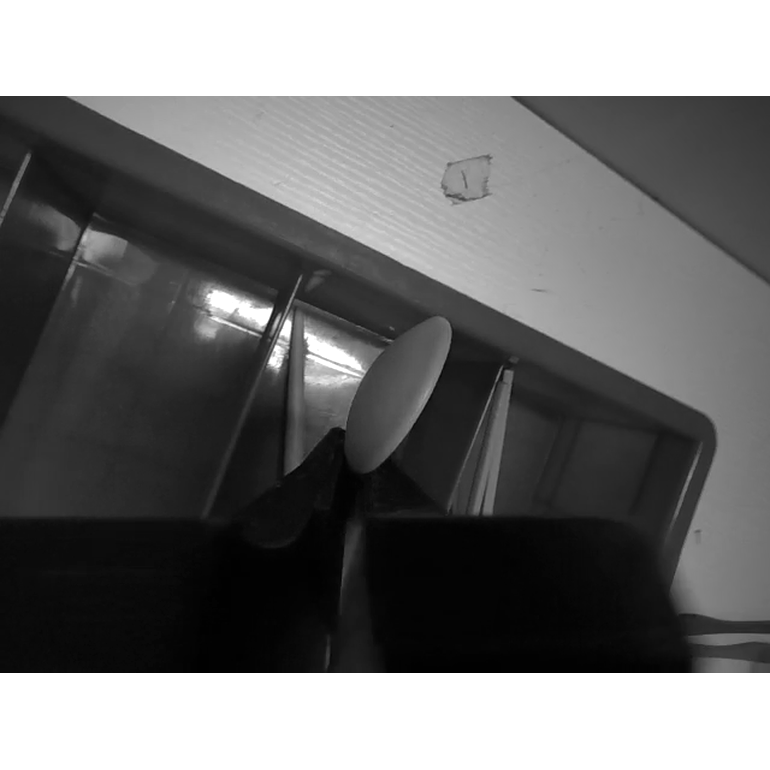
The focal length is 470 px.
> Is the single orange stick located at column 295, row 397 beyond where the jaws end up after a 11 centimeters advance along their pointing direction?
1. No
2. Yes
1
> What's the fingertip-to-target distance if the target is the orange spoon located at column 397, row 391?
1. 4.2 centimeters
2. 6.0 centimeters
1
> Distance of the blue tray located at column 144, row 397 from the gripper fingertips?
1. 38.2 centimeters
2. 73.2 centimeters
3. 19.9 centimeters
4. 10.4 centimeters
4
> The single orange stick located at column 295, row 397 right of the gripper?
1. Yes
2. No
2
